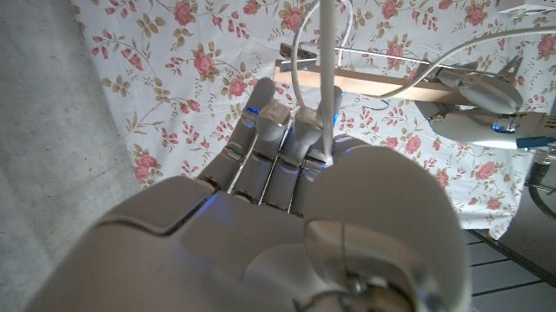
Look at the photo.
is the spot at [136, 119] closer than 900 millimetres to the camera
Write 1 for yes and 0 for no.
1
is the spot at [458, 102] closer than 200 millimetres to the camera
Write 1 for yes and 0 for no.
0
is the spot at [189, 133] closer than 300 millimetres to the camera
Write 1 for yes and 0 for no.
0
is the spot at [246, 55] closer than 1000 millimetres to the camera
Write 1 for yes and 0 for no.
1
